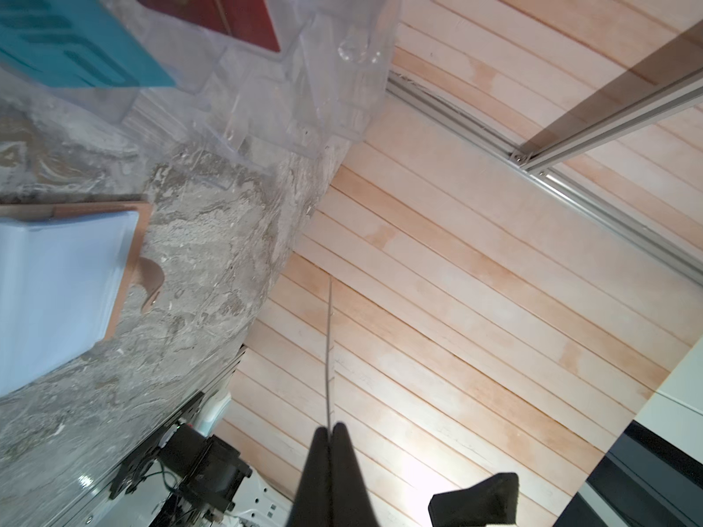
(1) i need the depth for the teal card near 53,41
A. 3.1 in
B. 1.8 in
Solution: A.
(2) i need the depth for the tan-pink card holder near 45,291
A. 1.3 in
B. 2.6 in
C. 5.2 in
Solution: C.
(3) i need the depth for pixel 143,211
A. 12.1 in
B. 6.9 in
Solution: B.
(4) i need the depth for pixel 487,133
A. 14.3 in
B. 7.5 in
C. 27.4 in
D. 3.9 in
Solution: C.
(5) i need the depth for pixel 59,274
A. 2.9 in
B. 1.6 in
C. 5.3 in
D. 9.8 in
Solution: C.
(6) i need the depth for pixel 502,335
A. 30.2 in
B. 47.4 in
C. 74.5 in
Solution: A.
